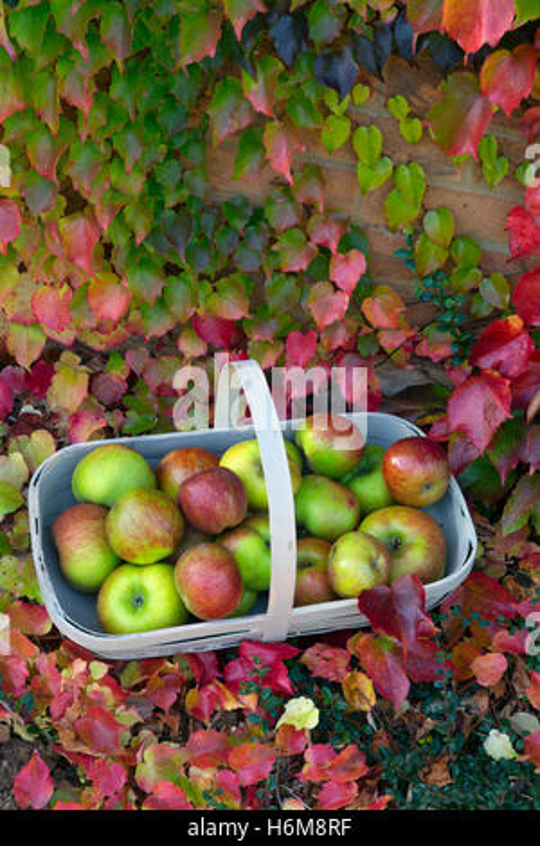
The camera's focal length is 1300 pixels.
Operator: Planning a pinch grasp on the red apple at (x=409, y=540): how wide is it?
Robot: Close to 8.8 cm.
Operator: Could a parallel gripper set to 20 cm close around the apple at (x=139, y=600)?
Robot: yep
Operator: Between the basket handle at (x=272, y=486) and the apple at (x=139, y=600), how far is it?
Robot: approx 17.2 cm
